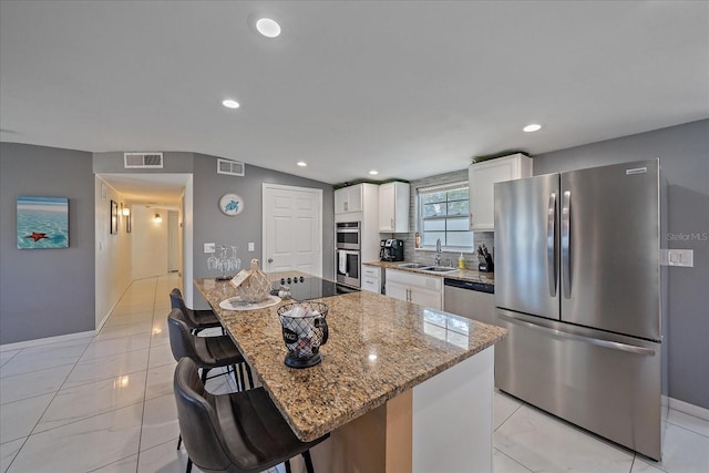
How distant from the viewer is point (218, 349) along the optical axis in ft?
5.82

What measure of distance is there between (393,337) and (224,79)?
2010 mm

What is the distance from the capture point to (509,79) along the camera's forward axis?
1728 millimetres

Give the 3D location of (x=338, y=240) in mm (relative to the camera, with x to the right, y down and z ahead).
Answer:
(-288, 80, 5070)

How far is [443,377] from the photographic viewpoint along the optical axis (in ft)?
3.69

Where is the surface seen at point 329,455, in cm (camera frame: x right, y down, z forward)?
(-10, 88, 114)

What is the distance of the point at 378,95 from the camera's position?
6.68 feet

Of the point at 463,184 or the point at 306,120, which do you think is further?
the point at 463,184

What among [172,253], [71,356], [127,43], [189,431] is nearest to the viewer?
[189,431]

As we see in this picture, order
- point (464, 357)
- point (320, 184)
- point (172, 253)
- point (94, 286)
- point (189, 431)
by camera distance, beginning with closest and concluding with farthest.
point (189, 431) < point (464, 357) < point (94, 286) < point (320, 184) < point (172, 253)

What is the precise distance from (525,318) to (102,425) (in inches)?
126

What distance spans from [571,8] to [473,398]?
1.75 metres

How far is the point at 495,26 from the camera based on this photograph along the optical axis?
134 cm

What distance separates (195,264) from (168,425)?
2.24 metres

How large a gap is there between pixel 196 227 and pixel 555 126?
4.21 meters

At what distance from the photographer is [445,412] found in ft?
3.71

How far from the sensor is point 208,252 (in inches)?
156

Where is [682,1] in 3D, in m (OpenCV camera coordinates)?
(1.34, -0.96, 1.15)

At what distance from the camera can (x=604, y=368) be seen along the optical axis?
1.87 m

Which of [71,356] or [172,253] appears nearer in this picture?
[71,356]

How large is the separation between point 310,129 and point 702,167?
3.14 m

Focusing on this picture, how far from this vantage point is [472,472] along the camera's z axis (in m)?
1.26

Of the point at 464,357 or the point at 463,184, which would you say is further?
the point at 463,184
